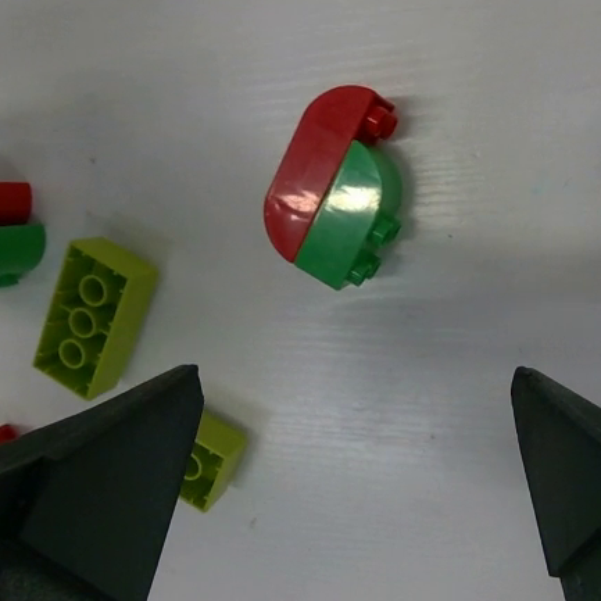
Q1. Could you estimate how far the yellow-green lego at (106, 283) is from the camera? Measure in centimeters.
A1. I'd estimate 22 cm.

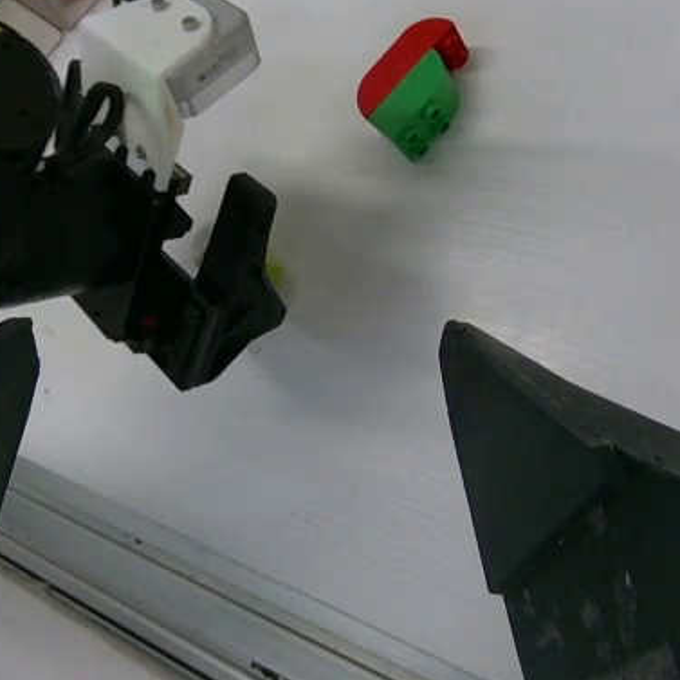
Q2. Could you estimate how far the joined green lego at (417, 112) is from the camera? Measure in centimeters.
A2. I'd estimate 35 cm.

